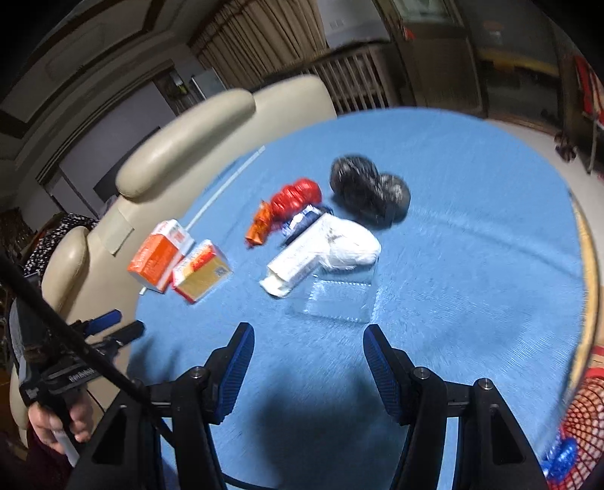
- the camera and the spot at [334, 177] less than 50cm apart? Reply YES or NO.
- YES
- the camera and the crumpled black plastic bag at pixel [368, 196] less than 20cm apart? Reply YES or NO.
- NO
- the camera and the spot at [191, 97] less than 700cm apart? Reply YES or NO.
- YES
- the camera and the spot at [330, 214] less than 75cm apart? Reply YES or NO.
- YES
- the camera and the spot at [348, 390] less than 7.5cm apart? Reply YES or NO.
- NO
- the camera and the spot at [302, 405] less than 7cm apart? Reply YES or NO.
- NO
